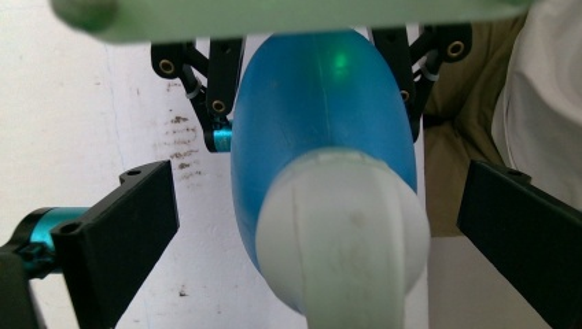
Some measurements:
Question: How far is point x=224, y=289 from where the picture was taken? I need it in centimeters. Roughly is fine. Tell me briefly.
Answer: Point x=224, y=289 sits about 31 centimeters away.

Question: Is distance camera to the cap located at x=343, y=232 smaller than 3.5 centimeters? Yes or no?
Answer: no

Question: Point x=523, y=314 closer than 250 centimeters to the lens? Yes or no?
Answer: yes

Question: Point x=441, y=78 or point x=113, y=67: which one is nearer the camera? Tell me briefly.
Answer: Point x=113, y=67.

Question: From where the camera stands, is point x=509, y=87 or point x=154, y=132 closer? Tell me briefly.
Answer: That's point x=154, y=132.

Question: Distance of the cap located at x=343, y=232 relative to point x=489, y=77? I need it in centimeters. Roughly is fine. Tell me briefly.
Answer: About 43 centimeters, straight-line.

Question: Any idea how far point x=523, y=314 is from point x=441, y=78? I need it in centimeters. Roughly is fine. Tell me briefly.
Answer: Roughly 105 centimeters.

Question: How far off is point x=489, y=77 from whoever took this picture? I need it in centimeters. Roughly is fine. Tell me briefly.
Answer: Its depth is about 39 centimeters.

